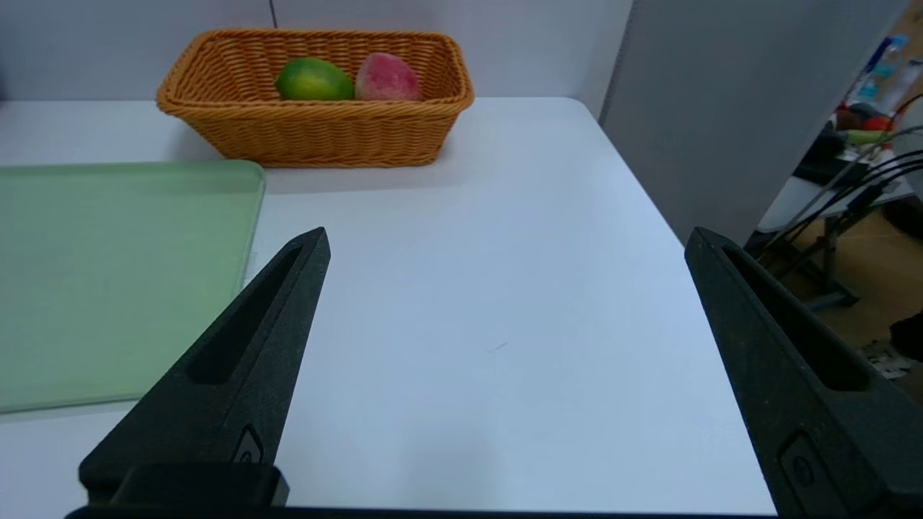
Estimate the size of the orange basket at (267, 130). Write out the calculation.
Actual span ≈ 28.4 cm
Opposite edges: (157, 95), (471, 102)
Span in pixels = sqrt((471 - 157)^2 + (102 - 95)^2) = 314 px
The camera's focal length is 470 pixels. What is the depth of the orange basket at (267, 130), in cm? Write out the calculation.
Depth = focal length * actual span / span in pixels = 470 * 28.4 / 314 = 42.5 cm
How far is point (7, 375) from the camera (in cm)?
30.5
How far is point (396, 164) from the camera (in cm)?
50.5
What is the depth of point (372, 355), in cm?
33.9
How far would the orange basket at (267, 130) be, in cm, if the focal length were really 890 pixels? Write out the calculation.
Depth = focal length * actual span / span in pixels = 890 * 28.4 / 314 = 80.5 cm
